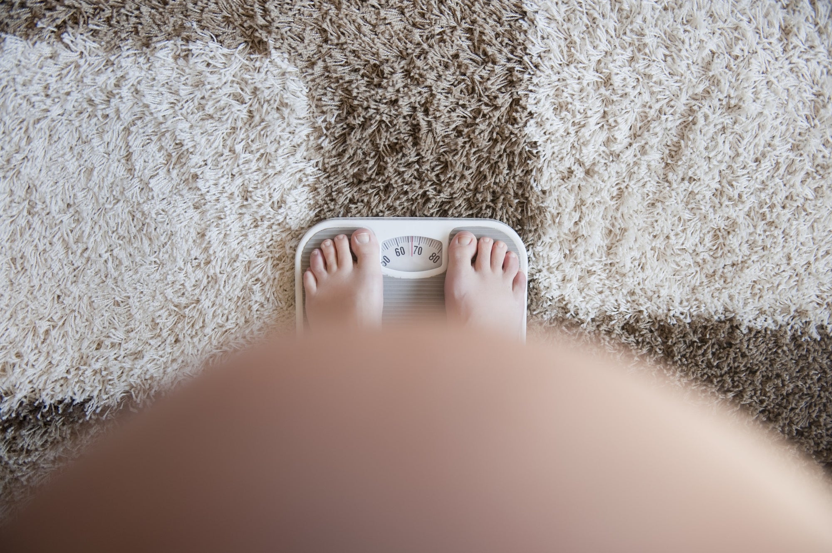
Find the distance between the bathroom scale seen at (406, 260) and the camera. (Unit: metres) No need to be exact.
0.69 m.
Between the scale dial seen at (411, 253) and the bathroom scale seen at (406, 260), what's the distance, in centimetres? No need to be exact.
1 cm.
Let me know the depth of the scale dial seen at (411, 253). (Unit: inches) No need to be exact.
27 in.
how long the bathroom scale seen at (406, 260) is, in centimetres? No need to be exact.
26 cm.
